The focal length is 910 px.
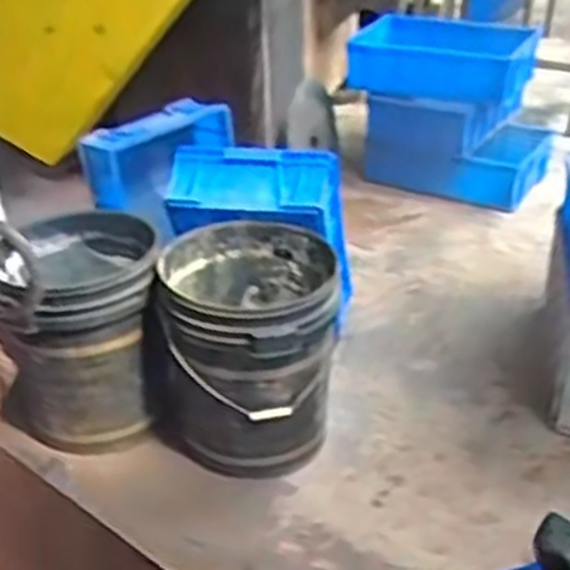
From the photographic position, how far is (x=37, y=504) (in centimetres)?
52.4

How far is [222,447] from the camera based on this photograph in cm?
188.3

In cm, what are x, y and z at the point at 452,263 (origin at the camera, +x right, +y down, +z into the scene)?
(47.4, -6.0, 262.5)

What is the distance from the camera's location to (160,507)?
70.23 inches

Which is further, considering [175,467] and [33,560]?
[175,467]

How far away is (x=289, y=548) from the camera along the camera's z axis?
5.659 ft

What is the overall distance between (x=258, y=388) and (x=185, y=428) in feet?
0.757

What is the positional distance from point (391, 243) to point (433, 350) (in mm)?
716

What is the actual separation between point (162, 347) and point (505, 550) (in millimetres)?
783

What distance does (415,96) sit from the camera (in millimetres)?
2896

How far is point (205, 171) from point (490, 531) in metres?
0.983

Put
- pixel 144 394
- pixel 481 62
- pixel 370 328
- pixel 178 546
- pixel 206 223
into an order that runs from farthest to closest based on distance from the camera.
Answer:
pixel 481 62, pixel 370 328, pixel 206 223, pixel 144 394, pixel 178 546

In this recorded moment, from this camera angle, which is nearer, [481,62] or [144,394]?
[144,394]

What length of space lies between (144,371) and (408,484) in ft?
1.995

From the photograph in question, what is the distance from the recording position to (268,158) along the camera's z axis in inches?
80.95

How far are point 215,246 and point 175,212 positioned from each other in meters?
0.125

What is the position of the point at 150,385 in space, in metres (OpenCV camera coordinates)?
(-0.284, 0.213, 1.900)

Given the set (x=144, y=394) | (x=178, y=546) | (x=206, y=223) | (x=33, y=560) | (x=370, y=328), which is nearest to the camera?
(x=33, y=560)

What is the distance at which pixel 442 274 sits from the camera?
2.559 m

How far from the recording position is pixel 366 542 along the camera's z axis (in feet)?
5.750

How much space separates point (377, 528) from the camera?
5.872 ft

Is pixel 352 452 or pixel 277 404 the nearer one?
pixel 277 404

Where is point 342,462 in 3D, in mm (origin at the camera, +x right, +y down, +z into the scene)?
(126, 392, 2001)
